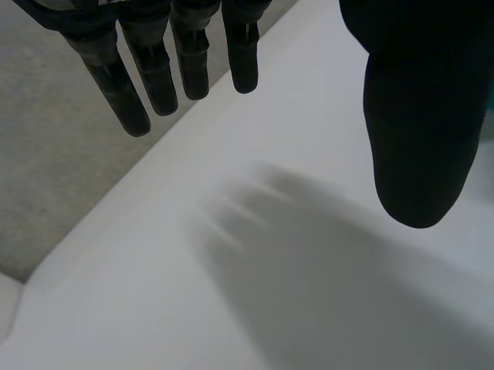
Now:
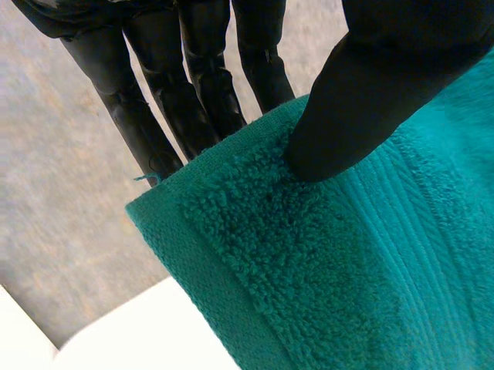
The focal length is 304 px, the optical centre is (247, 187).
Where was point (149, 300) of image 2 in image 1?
[115, 195]
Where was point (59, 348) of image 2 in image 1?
[25, 282]
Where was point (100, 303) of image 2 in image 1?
[57, 219]
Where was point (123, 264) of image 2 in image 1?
[68, 165]
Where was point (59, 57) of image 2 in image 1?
out of view
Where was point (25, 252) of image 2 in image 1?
out of view
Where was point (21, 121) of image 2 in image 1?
out of view
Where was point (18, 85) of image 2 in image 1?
out of view
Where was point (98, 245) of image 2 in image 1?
[23, 147]
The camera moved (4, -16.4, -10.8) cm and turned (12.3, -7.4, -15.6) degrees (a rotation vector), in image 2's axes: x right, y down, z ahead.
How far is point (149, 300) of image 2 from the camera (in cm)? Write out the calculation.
Same point in image 1: (115, 195)
Lens distortion: small
With the camera's turn undone = (115, 195) rotated by (-12.3, 7.4, 15.6) degrees = (151, 229)
Shift in y = 229 - 300 = -71 px
Pixels from centre = 229 - 187 = 42 px
Depth = (focal length * move down - pixels from centre * move ahead) / shift = (304 * (-16.4) - 42 * (-10.8)) / (-71) = (-4985.6 - (-453.6)) / (-71) = -4532 / (-71) = 63.8 cm
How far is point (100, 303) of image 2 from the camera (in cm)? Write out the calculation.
Same point in image 1: (57, 219)
Lens distortion: small
With the camera's turn undone = (57, 219) rotated by (-12.3, 7.4, 15.6) degrees = (93, 236)
Shift in y = 236 - 303 = -67 px
Pixels from centre = 236 - 187 = 49 px
Depth = (focal length * move down - pixels from centre * move ahead) / shift = (304 * (-16.4) - 49 * (-10.8)) / (-67) = (-4985.6 - (-529.2)) / (-67) = -4456.4 / (-67) = 66.5 cm
